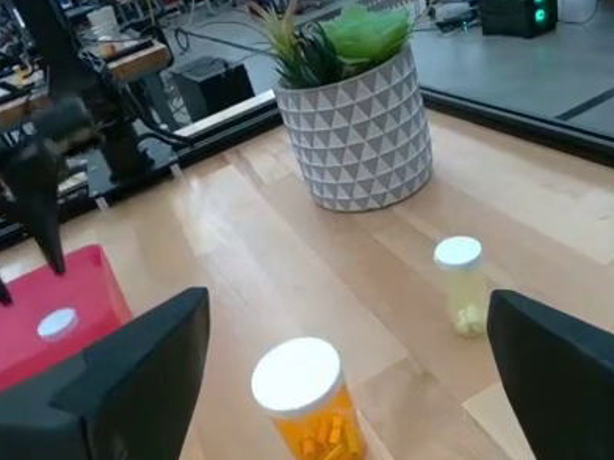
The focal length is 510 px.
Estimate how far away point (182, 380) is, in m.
0.089
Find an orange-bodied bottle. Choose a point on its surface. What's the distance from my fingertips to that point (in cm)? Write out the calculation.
Where the fingertips would meet: pixel (353, 312), depth ≈ 10.9 cm
Orange-bodied bottle: pixel (307, 407), depth ≈ 22.9 cm
Ahead = object depth - fingertip depth = 22.9 - 10.9 = 12.0 cm
Right of the fingertips ≈ -0.9 cm
Down from the fingertips ≈ 6.4 cm
Total distance = √(ahead² + right² + down²) = √(12.0² + (-0.9)² + 6.4²) = 13.6 cm
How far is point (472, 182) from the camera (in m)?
0.471
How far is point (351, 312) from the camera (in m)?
0.369
